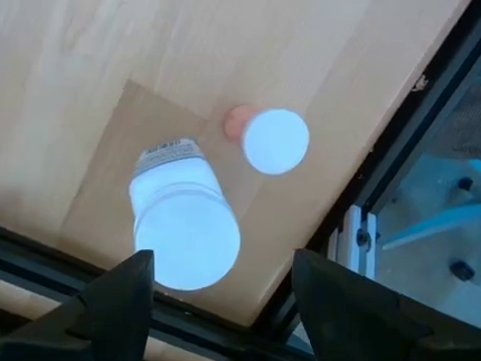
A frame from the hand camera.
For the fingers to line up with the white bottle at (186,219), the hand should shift 1.1 centimeters left.
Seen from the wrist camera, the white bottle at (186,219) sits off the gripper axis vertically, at 0.6 centimeters up.
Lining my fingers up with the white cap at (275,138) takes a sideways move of 2.4 centimeters right.
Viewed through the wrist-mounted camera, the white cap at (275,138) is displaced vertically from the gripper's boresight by 3.1 centimeters up.
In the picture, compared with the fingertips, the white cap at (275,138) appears higher.
